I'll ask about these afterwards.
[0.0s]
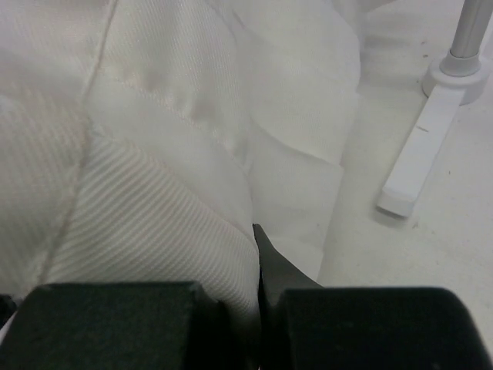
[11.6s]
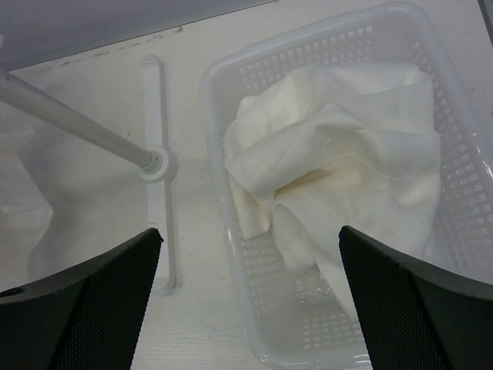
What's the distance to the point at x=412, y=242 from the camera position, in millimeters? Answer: 255 mm.
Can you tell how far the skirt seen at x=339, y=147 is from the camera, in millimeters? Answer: 292 mm.
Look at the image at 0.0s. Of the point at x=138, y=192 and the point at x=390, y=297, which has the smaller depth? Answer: The point at x=390, y=297.
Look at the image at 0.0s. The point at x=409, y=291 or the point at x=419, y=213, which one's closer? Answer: The point at x=409, y=291.
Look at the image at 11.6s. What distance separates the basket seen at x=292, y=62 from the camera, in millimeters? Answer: 372 mm.
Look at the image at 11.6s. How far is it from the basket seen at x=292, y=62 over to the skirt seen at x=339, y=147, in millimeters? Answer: 145 mm.
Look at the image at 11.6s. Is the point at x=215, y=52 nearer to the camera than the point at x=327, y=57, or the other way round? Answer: The point at x=327, y=57.
